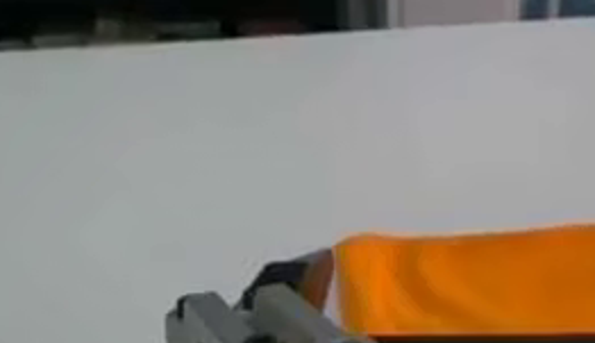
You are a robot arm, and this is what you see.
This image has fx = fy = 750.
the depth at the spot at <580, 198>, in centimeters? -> around 36.1 cm
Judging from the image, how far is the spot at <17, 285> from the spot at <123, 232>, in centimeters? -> around 4.7 cm
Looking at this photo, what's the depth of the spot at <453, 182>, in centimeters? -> around 38.0 cm
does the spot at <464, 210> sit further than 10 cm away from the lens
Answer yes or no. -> yes
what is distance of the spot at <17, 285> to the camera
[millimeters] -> around 350 mm
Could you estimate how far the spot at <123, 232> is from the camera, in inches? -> around 14.6 in
